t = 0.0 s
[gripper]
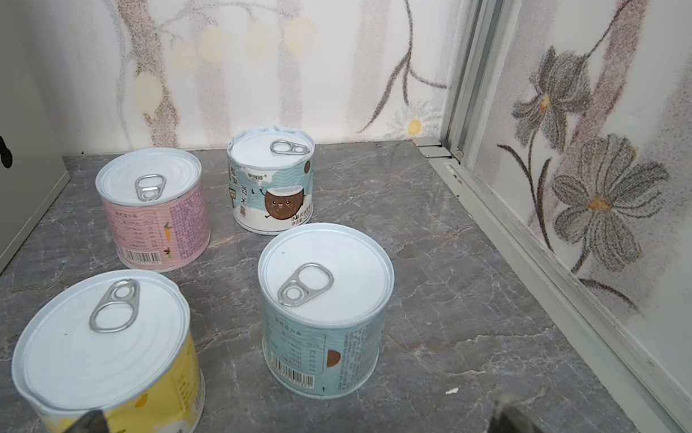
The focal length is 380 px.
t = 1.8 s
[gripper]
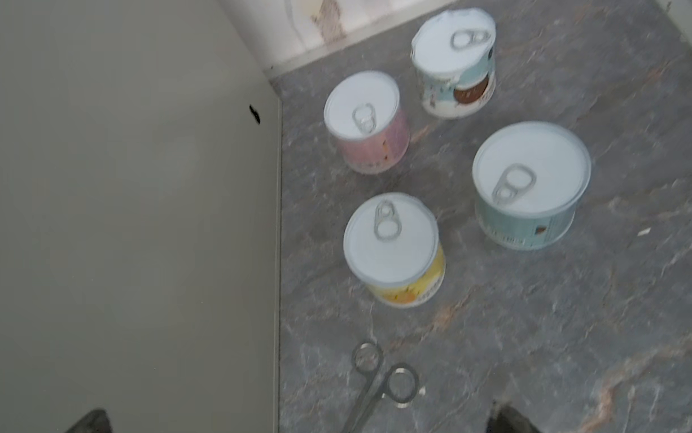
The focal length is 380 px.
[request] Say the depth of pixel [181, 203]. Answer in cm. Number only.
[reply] 26.4
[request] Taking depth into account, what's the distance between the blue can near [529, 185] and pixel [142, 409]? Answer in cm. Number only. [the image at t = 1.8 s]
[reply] 28.9
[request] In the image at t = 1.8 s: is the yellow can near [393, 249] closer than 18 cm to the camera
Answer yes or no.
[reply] no
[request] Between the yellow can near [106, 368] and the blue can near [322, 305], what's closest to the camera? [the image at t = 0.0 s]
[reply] yellow can
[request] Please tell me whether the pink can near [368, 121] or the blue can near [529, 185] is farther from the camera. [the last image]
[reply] pink can
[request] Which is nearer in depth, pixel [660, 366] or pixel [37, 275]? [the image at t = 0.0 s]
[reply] pixel [37, 275]
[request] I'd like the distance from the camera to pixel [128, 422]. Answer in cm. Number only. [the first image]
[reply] 15.4
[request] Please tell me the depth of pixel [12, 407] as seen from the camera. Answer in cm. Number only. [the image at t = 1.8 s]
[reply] 13.7
